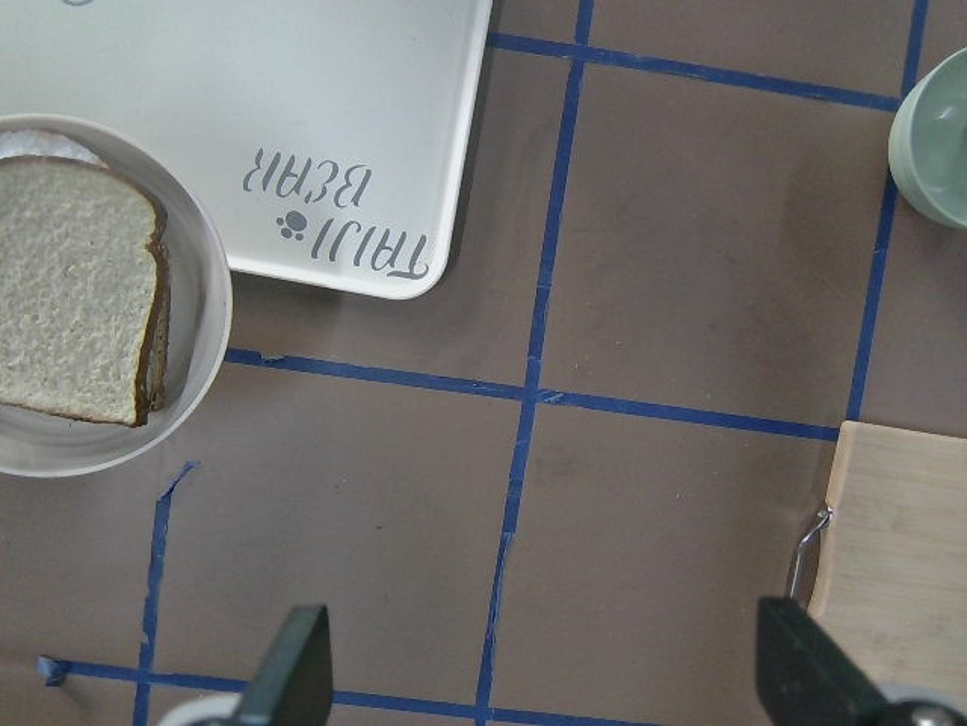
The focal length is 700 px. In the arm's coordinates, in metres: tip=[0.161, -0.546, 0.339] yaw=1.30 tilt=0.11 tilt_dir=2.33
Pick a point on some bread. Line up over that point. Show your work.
Bread: pixel (85, 294)
Where the gripper would land: (479, 435)
Offset right in the picture ≈ -0.199 m
Offset up in the picture ≈ 0.092 m
Picture right, in the arm's axes = (cos(yaw), sin(yaw)) = (cos(1.30), sin(1.30)) = (0.267, 0.964)
Picture up, in the arm's axes = (-sin(yaw), cos(yaw)) = (-0.964, 0.267)
Move = offset right × picture right + offset up × picture up = -0.199 × (0.267, 0.964) + 0.092 × (-0.964, 0.267) = (-0.142, -0.167) m
Target = tip + move = (0.161, -0.546) + (-0.142, -0.167) = (0.019, -0.713) m
Length of the move = √((-0.142)² + (-0.167)²) = 0.219 m
Already lined up (within 0.02 m)? 0.219 ≥ 0.02, so no
